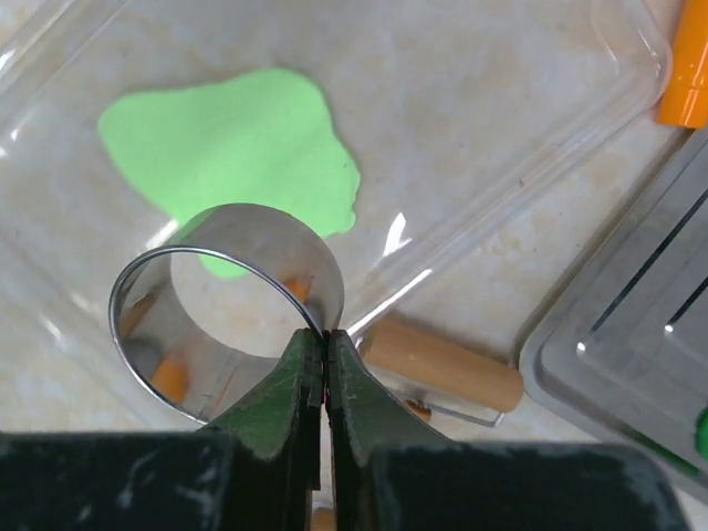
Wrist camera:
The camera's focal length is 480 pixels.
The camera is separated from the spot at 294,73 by 269 mm.
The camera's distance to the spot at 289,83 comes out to 270 mm.
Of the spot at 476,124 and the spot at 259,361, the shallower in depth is the spot at 259,361.
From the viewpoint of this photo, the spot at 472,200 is 299 mm away.
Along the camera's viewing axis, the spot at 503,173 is 296 mm out.
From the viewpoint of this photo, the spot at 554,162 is 297 mm away.
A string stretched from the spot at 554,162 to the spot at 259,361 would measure 222 mm.
